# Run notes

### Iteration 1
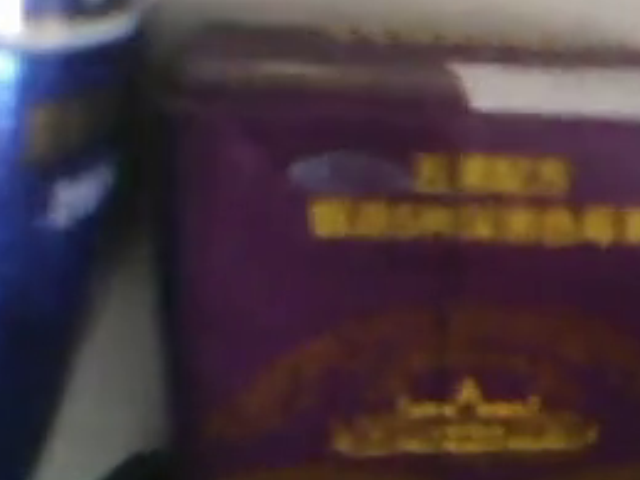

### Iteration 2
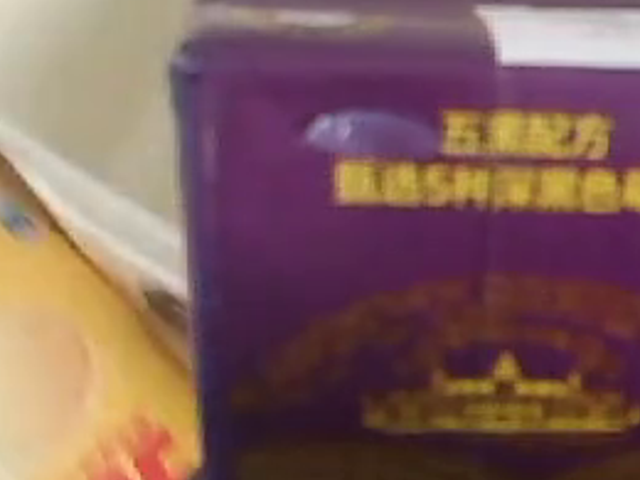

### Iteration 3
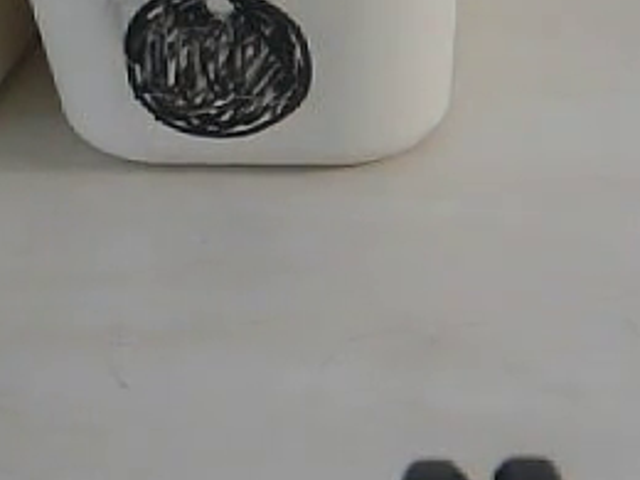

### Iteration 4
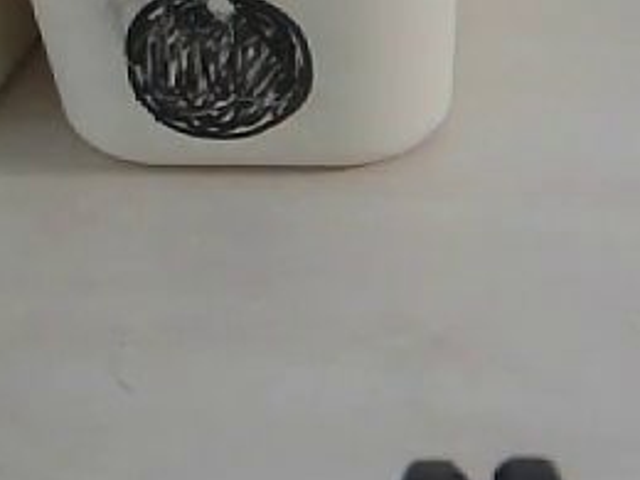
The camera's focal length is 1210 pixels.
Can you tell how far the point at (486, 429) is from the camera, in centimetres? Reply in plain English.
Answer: Measured from the camera, the point at (486, 429) is 36.5 cm away.
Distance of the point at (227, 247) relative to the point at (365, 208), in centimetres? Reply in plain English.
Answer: Taking depth into account, the point at (365, 208) and the point at (227, 247) are 5.4 cm apart.
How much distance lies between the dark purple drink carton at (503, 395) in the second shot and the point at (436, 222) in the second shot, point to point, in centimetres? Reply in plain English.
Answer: The distance from the dark purple drink carton at (503, 395) in the second shot to the point at (436, 222) in the second shot is 1.3 cm.
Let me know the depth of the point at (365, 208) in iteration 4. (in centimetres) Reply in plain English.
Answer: The point at (365, 208) in iteration 4 appears at a camera distance of 46.4 cm.
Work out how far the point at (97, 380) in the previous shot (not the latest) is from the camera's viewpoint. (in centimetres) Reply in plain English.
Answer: The camera sees the point at (97, 380) in the previous shot (not the latest) at a depth of 39.6 cm.
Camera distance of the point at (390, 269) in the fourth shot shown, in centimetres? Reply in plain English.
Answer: The point at (390, 269) in the fourth shot shown appears at a camera distance of 43.2 cm.
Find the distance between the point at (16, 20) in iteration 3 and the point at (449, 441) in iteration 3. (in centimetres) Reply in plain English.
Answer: The distance of the point at (16, 20) in iteration 3 from the point at (449, 441) in iteration 3 is about 28.4 cm.
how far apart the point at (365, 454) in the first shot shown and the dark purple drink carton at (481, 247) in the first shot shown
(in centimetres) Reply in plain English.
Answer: Straight-line distance, the point at (365, 454) in the first shot shown to the dark purple drink carton at (481, 247) in the first shot shown: 1.8 cm.
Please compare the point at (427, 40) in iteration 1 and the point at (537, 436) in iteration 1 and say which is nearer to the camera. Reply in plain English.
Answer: Of the point at (537, 436) in iteration 1 and the point at (427, 40) in iteration 1, the one nearer the lens is the point at (537, 436) in iteration 1.
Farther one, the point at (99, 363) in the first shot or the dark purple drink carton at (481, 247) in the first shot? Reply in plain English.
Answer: Of the point at (99, 363) in the first shot and the dark purple drink carton at (481, 247) in the first shot, the one sitting further away is the point at (99, 363) in the first shot.
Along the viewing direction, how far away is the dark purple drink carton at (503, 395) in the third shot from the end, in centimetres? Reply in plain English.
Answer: The dark purple drink carton at (503, 395) in the third shot from the end appears at a camera distance of 8.1 cm.
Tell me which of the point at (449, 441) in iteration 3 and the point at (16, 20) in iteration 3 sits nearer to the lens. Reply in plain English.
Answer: In the depth comparison of the point at (449, 441) in iteration 3 and the point at (16, 20) in iteration 3, the closer one is the point at (449, 441) in iteration 3.
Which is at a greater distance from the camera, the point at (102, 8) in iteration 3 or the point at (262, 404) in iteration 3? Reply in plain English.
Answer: Given the point at (102, 8) in iteration 3 and the point at (262, 404) in iteration 3, the farther one from the lens is the point at (102, 8) in iteration 3.
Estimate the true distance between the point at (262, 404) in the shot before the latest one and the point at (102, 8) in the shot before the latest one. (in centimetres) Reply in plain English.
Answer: The direct distance between the point at (262, 404) in the shot before the latest one and the point at (102, 8) in the shot before the latest one works out to 16.0 cm.
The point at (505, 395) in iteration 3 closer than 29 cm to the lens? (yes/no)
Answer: no
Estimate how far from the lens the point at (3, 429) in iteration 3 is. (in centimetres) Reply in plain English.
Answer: From the lens, the point at (3, 429) in iteration 3 is about 38.2 cm away.
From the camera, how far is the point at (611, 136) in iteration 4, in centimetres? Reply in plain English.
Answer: Relative to the camera, the point at (611, 136) in iteration 4 sits at a depth of 49.5 cm.
